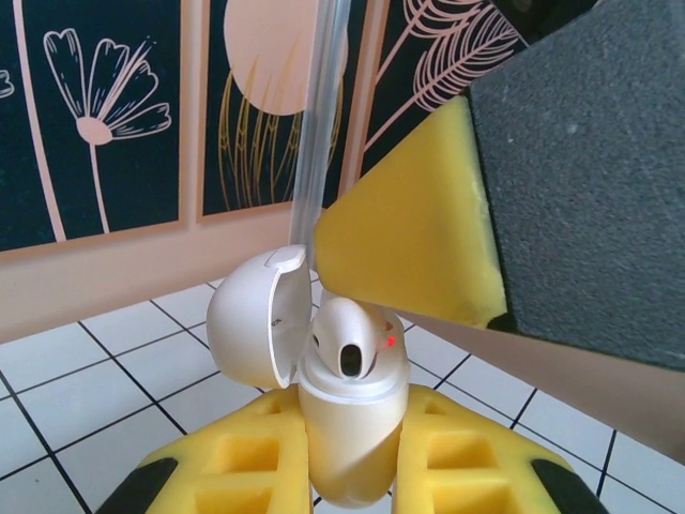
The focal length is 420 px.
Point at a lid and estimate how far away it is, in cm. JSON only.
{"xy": [252, 322], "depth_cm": 6.9}
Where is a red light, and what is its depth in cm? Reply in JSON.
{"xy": [390, 341], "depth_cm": 7.7}
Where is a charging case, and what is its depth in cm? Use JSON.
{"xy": [348, 429], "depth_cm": 6.9}
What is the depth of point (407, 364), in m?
0.076
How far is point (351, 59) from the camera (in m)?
0.729
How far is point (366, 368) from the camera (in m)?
0.069
